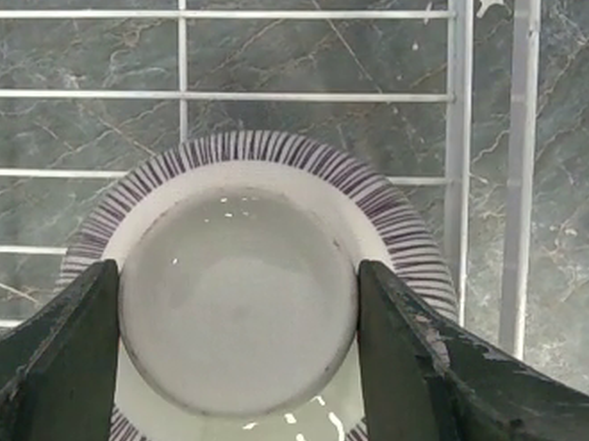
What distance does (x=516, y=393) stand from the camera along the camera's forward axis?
0.271ft

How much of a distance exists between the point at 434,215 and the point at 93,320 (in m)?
0.18

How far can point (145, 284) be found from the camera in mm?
141

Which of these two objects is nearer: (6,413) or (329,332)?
(6,413)

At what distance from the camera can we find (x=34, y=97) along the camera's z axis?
26.4cm

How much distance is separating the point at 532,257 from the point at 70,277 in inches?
7.10

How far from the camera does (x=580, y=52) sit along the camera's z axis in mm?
260

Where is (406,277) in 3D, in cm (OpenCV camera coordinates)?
(2.5, 1.3, 16.2)

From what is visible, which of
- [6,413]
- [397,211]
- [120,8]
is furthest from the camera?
[120,8]

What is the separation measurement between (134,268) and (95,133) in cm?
14.0

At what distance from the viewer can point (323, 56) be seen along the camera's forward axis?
261 mm

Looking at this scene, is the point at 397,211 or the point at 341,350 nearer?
the point at 341,350

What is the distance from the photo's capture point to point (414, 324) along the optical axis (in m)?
0.11

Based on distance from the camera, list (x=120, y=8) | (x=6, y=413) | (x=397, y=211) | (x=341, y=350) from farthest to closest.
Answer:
(x=120, y=8) → (x=397, y=211) → (x=341, y=350) → (x=6, y=413)

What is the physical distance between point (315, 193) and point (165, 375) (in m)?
0.05

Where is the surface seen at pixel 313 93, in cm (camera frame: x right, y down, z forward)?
(0.7, -4.8, 26.3)

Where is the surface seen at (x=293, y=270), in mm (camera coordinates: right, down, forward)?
(0, 10, 144)

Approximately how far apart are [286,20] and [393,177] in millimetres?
72

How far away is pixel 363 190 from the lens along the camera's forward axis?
168 mm

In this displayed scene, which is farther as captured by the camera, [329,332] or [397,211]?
[397,211]

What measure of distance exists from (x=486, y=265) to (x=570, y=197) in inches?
1.58

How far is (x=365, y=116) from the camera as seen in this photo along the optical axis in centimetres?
26.4

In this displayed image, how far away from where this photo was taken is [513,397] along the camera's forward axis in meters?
0.08
